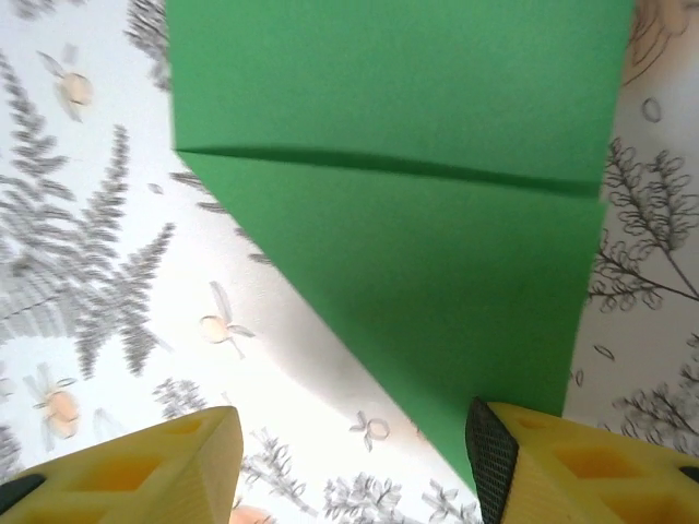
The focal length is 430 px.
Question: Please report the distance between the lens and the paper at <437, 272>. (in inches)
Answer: Approx. 3.7 inches

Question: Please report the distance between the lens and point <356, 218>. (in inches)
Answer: Approx. 3.8 inches

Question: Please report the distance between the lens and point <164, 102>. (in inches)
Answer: Approx. 4.2 inches

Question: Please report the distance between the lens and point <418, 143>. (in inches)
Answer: Approx. 3.6 inches

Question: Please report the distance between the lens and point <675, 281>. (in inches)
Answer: Approx. 3.4 inches

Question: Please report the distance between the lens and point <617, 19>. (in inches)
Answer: Approx. 3.0 inches

